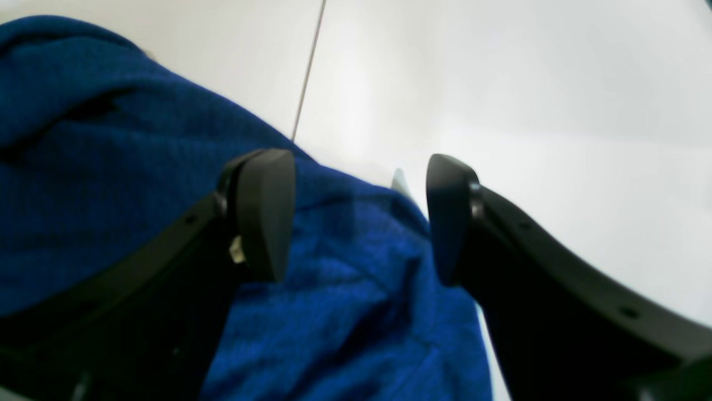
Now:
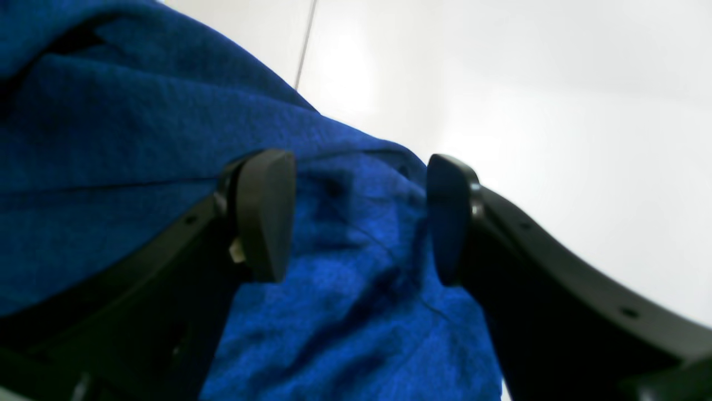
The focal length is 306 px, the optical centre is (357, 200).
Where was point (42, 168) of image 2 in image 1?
[62, 215]
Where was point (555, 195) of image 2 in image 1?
hidden
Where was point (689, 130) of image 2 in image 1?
[672, 166]
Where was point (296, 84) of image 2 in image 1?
[293, 136]
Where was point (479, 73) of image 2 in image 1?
[465, 118]
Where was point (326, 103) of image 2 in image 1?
[323, 153]
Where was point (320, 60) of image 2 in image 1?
[316, 111]
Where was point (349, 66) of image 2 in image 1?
[343, 115]
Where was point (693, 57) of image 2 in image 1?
[674, 97]
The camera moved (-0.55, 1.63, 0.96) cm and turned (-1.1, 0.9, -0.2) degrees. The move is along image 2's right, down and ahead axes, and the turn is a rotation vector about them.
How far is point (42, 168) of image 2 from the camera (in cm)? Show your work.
In image 1: (62, 215)
Lens distortion: small
With the camera's turn undone = (62, 215) rotated by (1.1, -0.9, 0.2) degrees = (53, 208)
Parallax in y = 208 - 168 = 40 px
Pixels from centre = 208 - 200 = 8 px
Depth = (focal length * move down - pixels from centre * move ahead) / parallax = (306 * 1.63 - 8 * 0.96) / 40 = (498.78 - 7.68) / 40 = 491.1 / 40 = 12.3 cm
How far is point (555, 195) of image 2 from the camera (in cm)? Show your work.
In image 1: hidden, so can't triangulate
Estimated depth ~ 16.2 cm
